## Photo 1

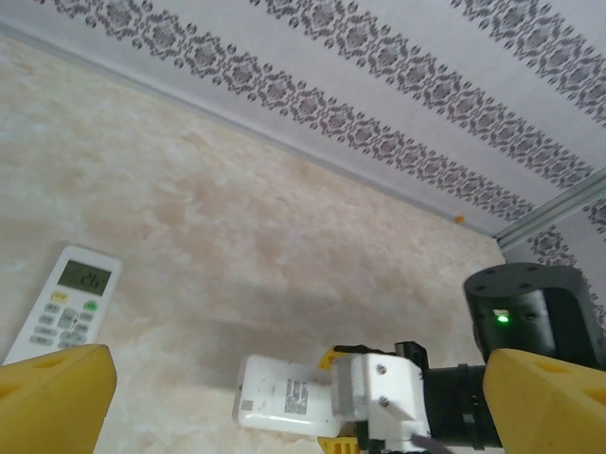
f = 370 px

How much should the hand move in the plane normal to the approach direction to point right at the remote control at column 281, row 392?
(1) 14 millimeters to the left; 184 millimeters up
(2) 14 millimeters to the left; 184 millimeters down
2
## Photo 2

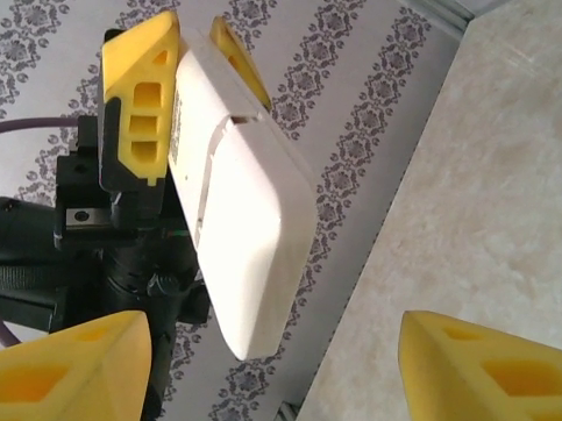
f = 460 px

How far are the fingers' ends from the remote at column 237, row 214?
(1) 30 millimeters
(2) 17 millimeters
1
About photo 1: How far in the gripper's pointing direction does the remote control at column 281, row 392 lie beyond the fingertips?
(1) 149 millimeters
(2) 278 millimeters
1
